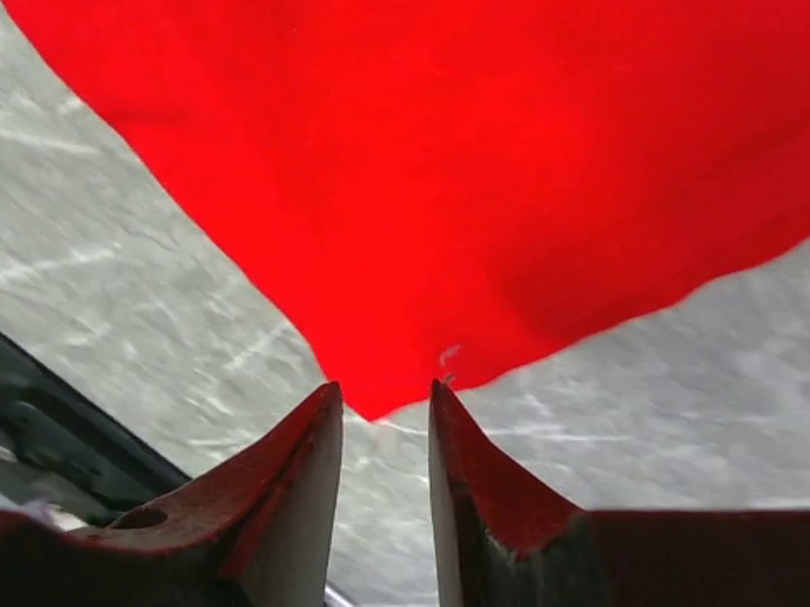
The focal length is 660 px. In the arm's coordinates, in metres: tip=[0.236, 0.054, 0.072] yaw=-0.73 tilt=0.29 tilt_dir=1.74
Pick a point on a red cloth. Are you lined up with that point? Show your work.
Red cloth: at (477, 142)
Where the gripper would land: (437, 251)
Error right in the picture ≈ 0.010 m
Error up in the picture ≈ 0.036 m
Picture right, in the arm's axes = (cos(yaw), sin(yaw)) = (cos(-0.73), sin(-0.73)) = (0.745, -0.667)
Picture up, in the arm's axes = (-sin(yaw), cos(yaw)) = (0.667, 0.745)
Move = error right * picture right + error up * picture up = 0.010 * (0.745, -0.667) + 0.036 * (0.667, 0.745) = (0.031, 0.020) m
Goal = tip + move = (0.236, 0.054) + (0.031, 0.020) = (0.267, 0.074) m
Distance to move = sqrt(0.031^2 + 0.020^2) = 0.037 m
Lined up (within 0.02 m)? 0.037 >= 0.02, so no
